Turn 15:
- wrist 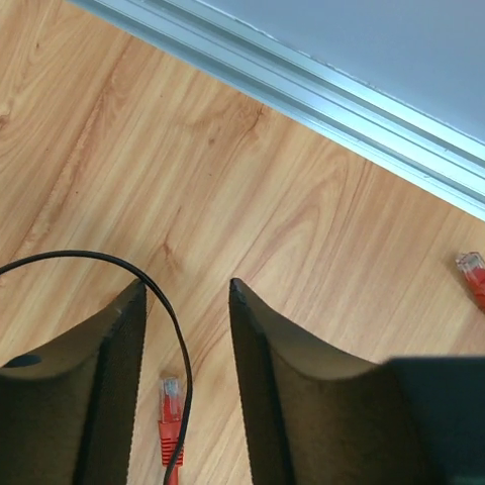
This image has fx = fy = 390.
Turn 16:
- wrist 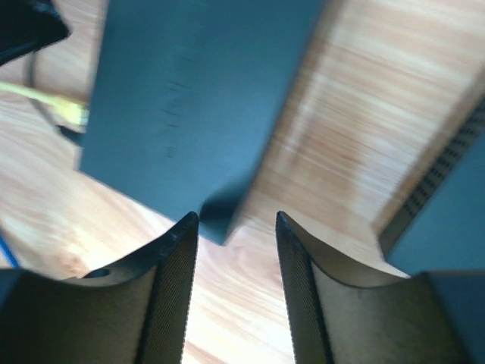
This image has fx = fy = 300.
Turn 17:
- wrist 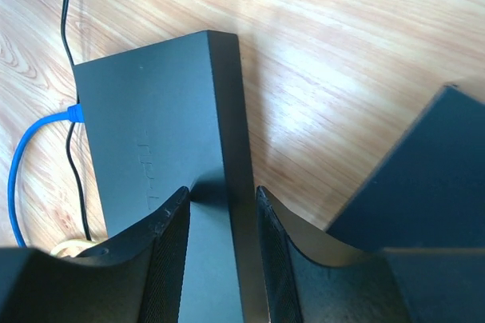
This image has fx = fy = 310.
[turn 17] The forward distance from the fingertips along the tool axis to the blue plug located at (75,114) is 73 millimeters.
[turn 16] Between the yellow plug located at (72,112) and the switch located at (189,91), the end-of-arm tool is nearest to the switch.
